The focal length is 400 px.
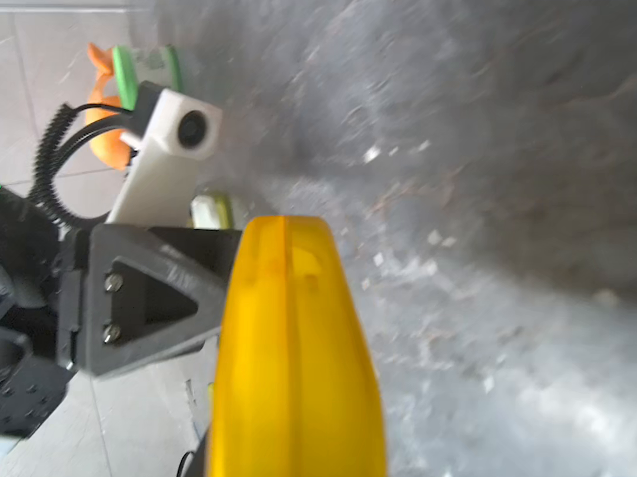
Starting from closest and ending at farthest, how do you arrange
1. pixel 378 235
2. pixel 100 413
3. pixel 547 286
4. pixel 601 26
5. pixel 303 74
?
pixel 601 26 → pixel 547 286 → pixel 378 235 → pixel 303 74 → pixel 100 413

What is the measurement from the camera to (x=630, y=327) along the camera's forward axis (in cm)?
9.3

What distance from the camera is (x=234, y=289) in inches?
3.24

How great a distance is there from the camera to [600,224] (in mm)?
93

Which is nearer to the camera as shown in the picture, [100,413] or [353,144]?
[353,144]

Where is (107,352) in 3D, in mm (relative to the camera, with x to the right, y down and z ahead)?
(-99, 49, 180)

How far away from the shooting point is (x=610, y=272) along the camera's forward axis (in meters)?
0.094

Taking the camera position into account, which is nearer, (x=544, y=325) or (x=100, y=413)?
(x=544, y=325)

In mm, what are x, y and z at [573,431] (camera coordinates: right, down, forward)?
(65, 45, 110)

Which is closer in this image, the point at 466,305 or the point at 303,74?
the point at 466,305

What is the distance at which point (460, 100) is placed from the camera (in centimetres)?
11.6

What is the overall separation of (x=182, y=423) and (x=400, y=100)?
889mm

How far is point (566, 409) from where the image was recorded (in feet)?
0.363

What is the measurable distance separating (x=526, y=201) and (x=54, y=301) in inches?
10.05

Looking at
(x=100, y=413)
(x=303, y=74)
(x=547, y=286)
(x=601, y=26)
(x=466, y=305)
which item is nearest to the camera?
(x=601, y=26)

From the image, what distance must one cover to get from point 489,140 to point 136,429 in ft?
2.950

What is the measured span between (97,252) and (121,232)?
0.049 ft

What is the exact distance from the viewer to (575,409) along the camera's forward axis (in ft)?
0.356

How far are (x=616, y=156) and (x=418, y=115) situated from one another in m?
0.057

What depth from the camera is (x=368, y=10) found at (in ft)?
0.456

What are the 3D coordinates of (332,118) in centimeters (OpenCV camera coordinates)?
(0.5, -5.0, 17.2)

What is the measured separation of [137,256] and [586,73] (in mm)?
172

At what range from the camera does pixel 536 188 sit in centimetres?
10.4
